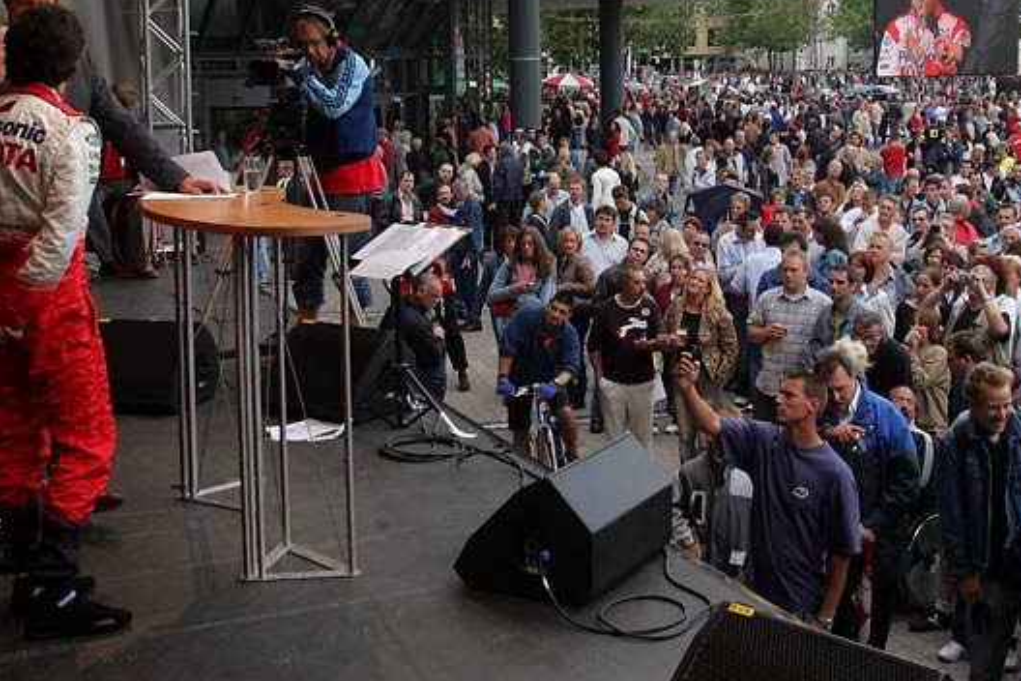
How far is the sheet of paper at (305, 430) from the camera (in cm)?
575.0
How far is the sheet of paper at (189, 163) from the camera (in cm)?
470.3
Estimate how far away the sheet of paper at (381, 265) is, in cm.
503.9
